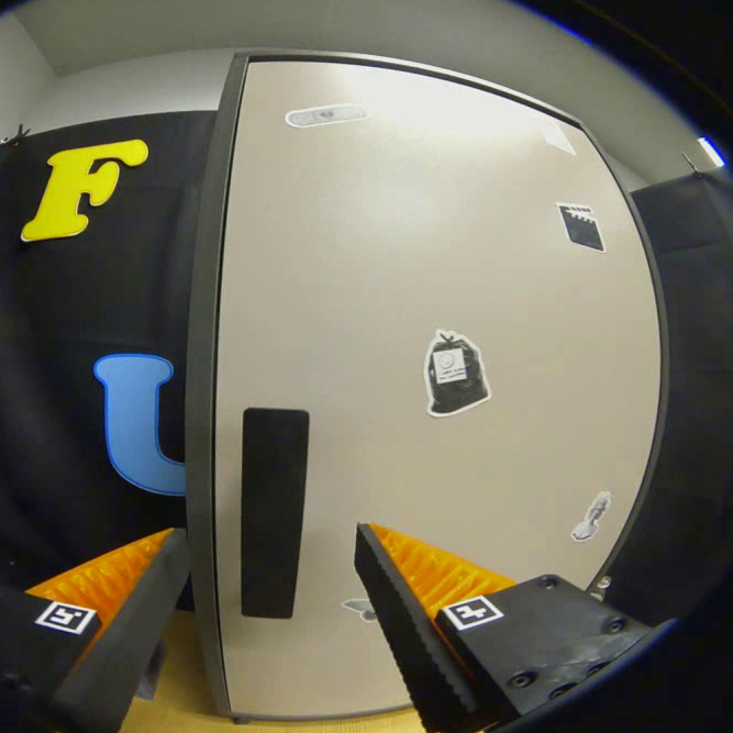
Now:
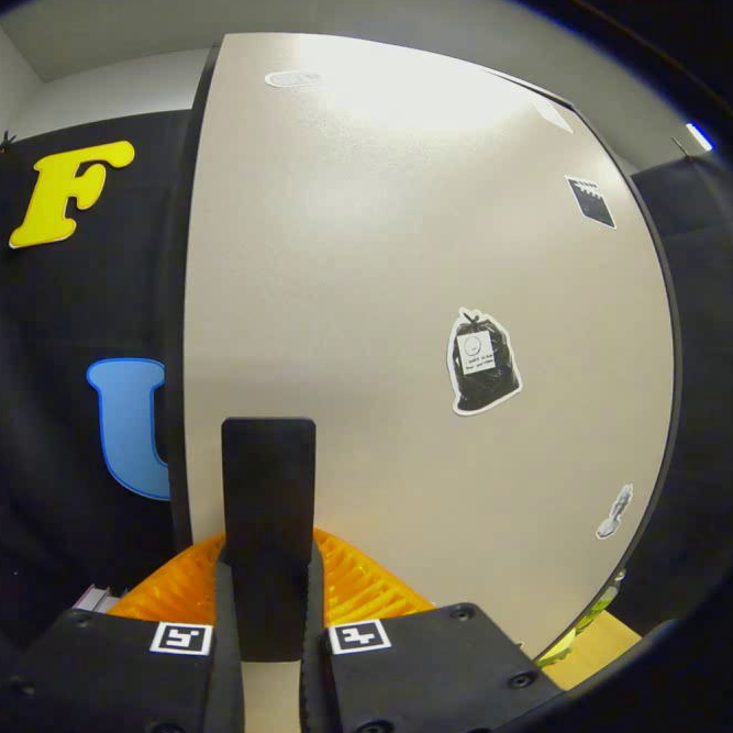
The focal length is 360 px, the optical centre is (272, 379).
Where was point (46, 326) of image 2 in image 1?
[55, 321]
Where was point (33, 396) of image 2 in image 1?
[39, 388]
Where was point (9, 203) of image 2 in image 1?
[21, 197]
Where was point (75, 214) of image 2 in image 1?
[87, 211]
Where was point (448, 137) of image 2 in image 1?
[458, 162]
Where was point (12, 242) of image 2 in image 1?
[24, 235]
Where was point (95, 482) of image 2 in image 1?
[96, 475]
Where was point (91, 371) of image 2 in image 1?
[98, 366]
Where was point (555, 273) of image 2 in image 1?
[548, 294]
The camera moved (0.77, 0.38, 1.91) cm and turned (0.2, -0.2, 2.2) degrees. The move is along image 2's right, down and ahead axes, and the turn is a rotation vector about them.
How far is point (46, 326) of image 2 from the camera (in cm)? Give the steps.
Match in image 1: (55, 321)
Lens distortion: too large to triangulate
Depth by eye ≈ 60.1 cm
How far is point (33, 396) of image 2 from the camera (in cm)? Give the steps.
Match in image 1: (39, 388)
Lens distortion: too large to triangulate
Depth by eye ≈ 58.9 cm
